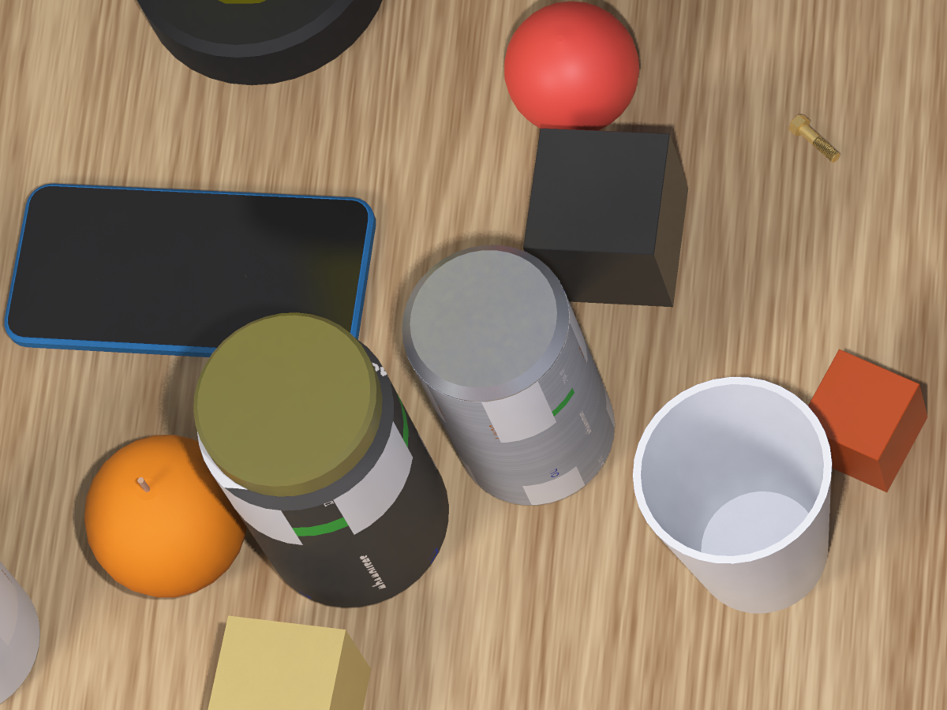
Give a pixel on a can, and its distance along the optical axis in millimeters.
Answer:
(509, 374), 1688 millimeters

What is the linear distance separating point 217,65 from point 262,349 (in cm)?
22.6

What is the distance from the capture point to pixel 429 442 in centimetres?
181.7

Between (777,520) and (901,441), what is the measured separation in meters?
0.06

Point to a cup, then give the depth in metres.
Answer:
[739,490], 1.774 metres

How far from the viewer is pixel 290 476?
5.481 ft

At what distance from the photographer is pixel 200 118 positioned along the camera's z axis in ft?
6.22

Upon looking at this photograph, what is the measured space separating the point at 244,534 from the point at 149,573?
45 mm

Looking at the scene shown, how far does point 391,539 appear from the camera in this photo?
1742 mm

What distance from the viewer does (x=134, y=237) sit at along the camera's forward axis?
1.87m

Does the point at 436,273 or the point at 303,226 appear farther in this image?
the point at 303,226

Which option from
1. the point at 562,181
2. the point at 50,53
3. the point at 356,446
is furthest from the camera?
the point at 50,53

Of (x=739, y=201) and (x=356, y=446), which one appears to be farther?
(x=739, y=201)

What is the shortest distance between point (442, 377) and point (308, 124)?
22.9 cm

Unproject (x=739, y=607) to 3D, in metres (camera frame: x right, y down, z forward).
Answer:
(0.106, 0.101, 1.756)

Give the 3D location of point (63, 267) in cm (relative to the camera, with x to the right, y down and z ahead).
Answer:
(-17.5, -3.8, 187.1)

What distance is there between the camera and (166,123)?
1898 mm

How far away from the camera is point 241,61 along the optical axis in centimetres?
187.3

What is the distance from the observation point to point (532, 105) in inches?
71.81
